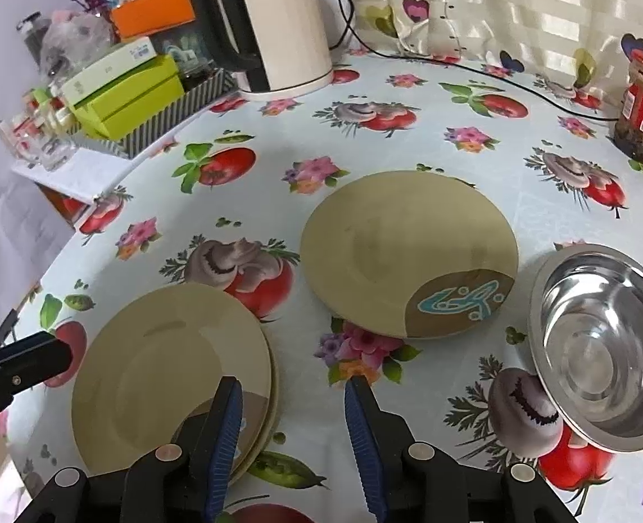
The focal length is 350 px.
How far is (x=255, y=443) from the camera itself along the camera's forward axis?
0.159m

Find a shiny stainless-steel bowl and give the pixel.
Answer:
[611, 342]

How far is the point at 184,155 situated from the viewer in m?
0.388

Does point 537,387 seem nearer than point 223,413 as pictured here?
No

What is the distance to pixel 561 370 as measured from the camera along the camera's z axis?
0.167m

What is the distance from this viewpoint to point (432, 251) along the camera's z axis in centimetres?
22.8

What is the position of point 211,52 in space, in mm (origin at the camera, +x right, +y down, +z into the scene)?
(-121, -250, 337)

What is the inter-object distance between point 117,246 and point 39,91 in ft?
2.350

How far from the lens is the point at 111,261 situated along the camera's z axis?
0.964 ft

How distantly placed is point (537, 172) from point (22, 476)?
1.746 ft

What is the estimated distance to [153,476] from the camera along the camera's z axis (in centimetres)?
5.9

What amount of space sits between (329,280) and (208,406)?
0.354ft

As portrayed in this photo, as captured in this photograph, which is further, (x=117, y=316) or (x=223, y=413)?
(x=117, y=316)

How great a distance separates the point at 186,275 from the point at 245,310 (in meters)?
0.080

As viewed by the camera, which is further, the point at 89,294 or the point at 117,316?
the point at 89,294

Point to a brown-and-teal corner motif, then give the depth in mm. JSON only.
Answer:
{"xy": [448, 311], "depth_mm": 187}

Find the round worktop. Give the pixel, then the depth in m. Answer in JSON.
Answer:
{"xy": [403, 100], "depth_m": 0.391}

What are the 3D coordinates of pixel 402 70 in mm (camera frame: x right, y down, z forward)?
(129, -294, 463)

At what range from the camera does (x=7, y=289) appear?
2.512ft

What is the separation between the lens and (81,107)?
15.16 inches
